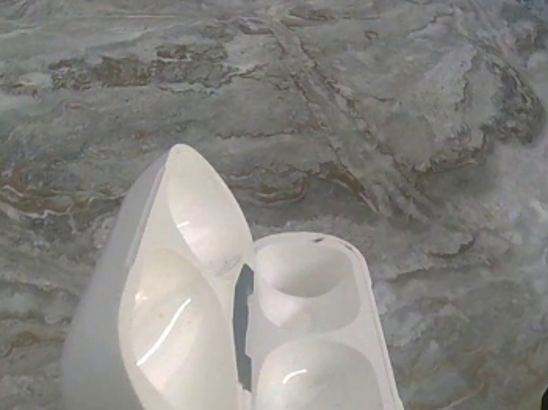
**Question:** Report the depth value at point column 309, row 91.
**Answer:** 43.1 centimetres

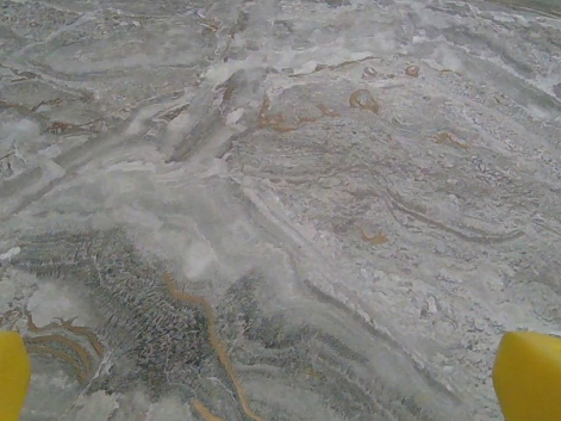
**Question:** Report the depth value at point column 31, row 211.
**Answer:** 18.5 centimetres

